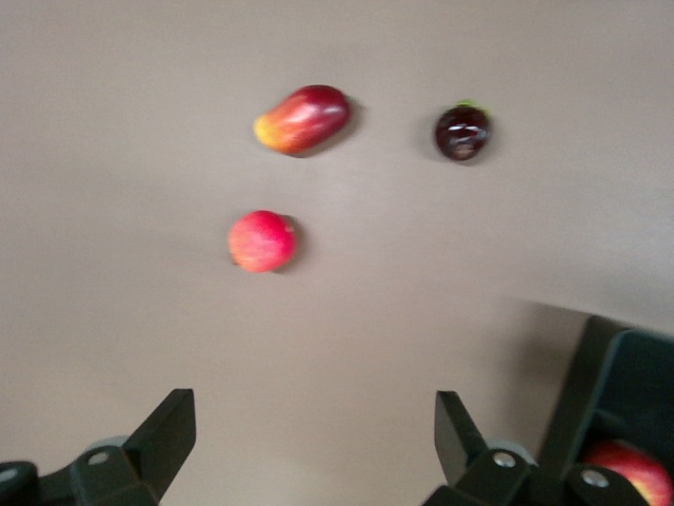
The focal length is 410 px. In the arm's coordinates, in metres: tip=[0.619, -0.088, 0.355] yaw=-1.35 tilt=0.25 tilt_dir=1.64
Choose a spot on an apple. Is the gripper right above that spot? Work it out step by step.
Apple: pixel (260, 237)
Going straight down, the gripper lands at: (403, 292)
Error right in the image ≈ -0.159 m
Error up in the image ≈ 0.072 m
Image right, in the arm's axes = (cos(yaw), sin(yaw)) = (cos(-1.35), sin(-1.35)) = (0.219, -0.976)
Image up, in the arm's axes = (-sin(yaw), cos(yaw)) = (0.976, 0.219)
Move = error right × image right + error up × image up = -0.159 × (0.219, -0.976) + 0.072 × (0.976, 0.219) = (0.035, 0.171) m
Goal = tip + move = (0.619, -0.088) + (0.035, 0.171) = (0.654, 0.083) m
Distance to move = √(0.035² + 0.171²) = 0.175 m
Lined up (within 0.02 m)? 0.175 ≥ 0.02, so no
